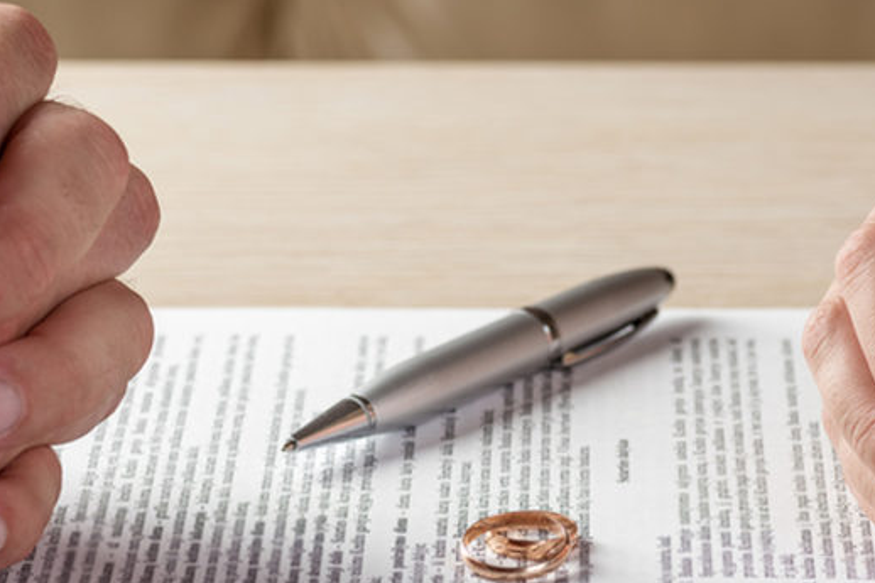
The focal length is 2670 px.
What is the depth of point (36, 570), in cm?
54.9
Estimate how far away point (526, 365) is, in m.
0.631
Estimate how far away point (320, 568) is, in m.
0.548
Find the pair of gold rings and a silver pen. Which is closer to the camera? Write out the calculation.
Pair of gold rings: at (519, 544), depth ≈ 55.0 cm
Silver pen: at (497, 354), depth ≈ 62.6 cm
Compare the depths: 55.0 < 62.6
Closer: pair of gold rings
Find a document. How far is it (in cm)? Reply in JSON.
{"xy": [396, 507], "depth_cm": 57.1}
